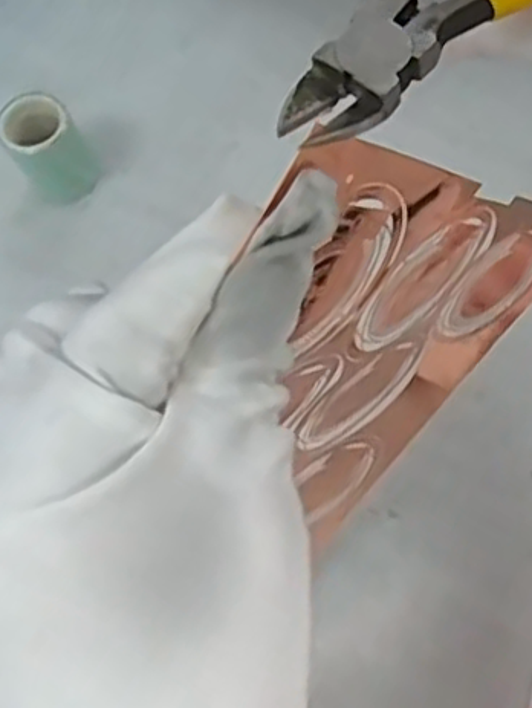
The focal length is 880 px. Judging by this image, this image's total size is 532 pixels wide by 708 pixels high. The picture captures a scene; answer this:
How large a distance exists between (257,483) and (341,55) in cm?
8.3

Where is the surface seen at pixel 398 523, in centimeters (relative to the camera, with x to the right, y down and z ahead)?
(7.0, 8.6, 47.4)

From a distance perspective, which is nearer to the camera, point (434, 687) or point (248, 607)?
point (248, 607)

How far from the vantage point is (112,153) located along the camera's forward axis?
1.820ft

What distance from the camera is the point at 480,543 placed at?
468 mm

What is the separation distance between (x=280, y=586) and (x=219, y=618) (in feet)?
0.041

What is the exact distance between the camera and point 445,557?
46.8 centimetres

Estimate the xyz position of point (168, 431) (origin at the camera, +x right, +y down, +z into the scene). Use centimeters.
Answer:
(-1.6, 1.2, 16.0)

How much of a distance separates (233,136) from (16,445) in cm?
42.0

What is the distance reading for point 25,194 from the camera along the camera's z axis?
1.803 feet

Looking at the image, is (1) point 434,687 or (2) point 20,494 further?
(1) point 434,687

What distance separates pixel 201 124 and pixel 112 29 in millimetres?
89

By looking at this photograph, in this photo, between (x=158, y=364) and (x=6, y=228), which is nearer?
(x=158, y=364)

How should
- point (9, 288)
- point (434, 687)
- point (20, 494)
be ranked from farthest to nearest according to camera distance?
1. point (9, 288)
2. point (434, 687)
3. point (20, 494)

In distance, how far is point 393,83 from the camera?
16.2 cm

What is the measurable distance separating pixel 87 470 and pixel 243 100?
433 mm

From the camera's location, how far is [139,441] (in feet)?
0.515

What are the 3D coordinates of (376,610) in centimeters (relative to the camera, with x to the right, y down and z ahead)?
(5.8, 12.5, 46.4)

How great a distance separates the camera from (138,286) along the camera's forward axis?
0.170 m

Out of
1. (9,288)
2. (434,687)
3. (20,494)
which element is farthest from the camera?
(9,288)

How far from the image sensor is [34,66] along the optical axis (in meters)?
0.567

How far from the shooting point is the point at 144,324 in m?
0.165

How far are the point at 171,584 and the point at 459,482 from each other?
345 mm
